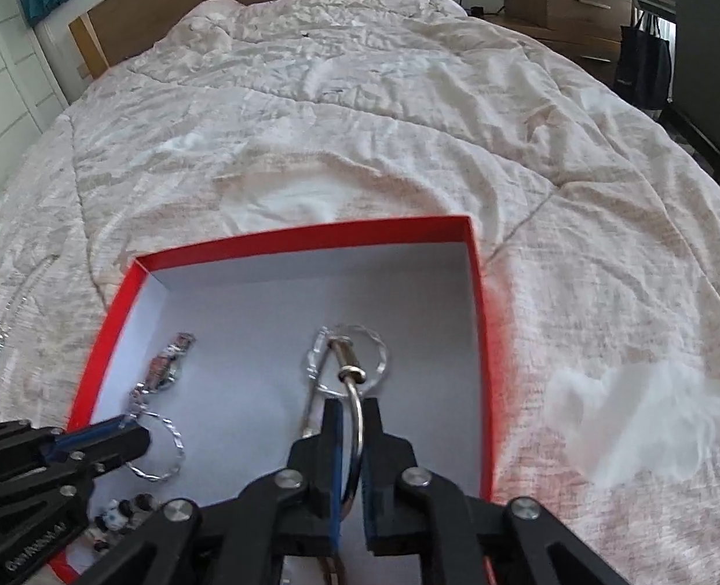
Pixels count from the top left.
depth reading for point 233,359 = 181 mm
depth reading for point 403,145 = 269 mm
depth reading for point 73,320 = 217 mm
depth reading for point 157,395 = 175 mm
